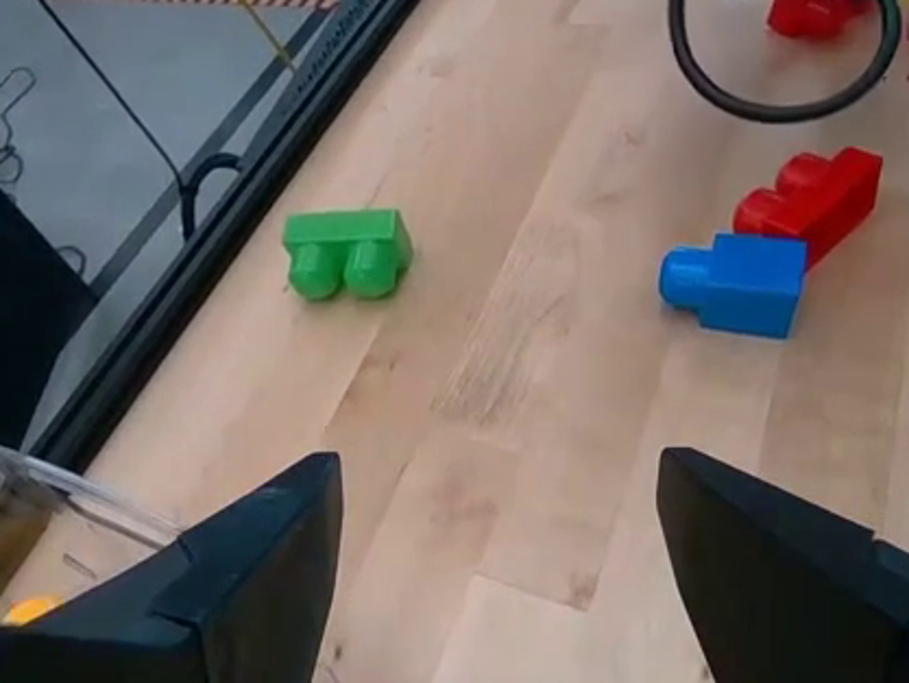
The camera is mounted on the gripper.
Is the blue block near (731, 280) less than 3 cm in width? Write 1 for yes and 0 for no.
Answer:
0
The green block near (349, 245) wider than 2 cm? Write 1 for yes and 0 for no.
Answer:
1
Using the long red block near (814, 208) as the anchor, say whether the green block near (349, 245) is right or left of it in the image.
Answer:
left
